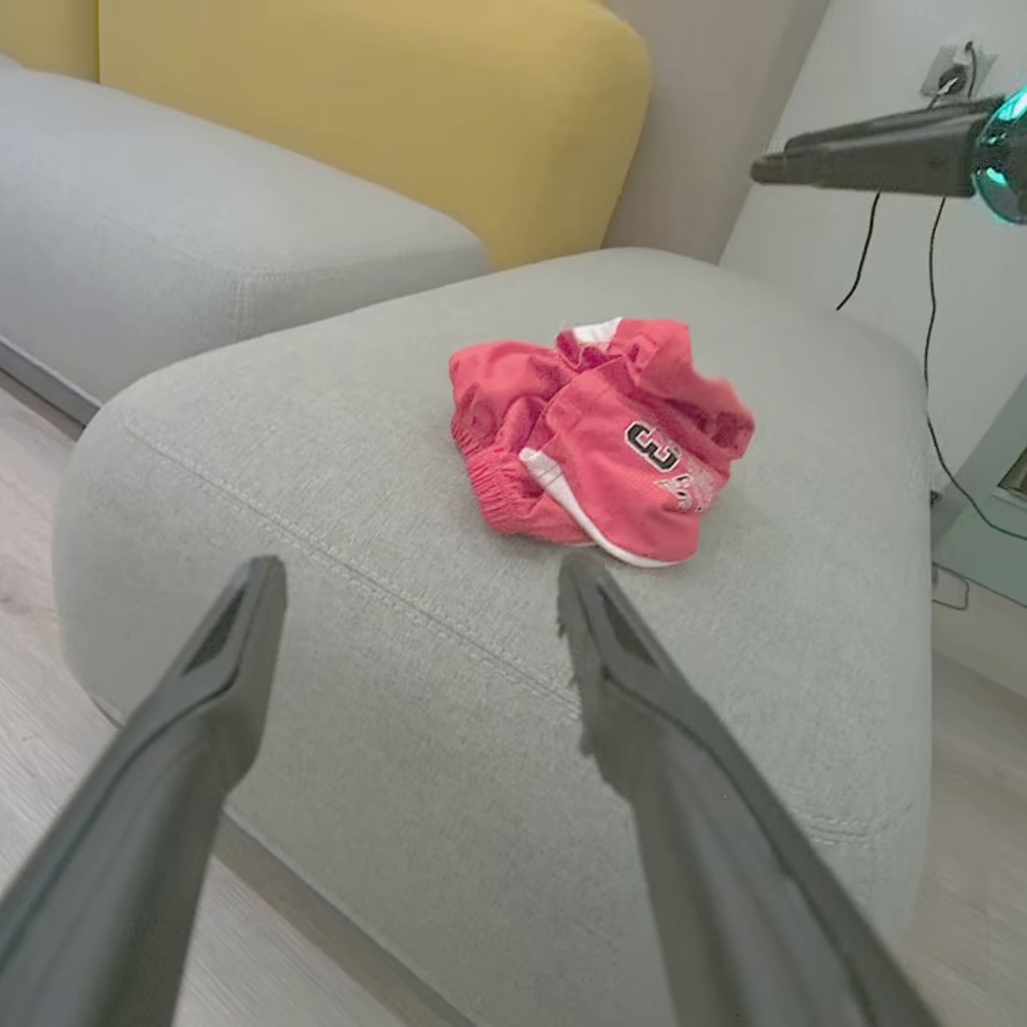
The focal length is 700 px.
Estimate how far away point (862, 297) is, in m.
1.283
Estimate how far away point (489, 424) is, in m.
0.406
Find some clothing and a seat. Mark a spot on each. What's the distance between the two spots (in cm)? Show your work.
Clothing: pixel (599, 432), depth ≈ 37.8 cm
Seat: pixel (422, 796), depth ≈ 35.8 cm
Offset across the image ≈ 21.0 cm
Depth offset = 37.8 - 35.8 = 2.0 cm
Distance = √(offset across the image² + depth offset²) = √(21.0² + 2.0²) = 21.1 cm
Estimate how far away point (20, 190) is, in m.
0.864
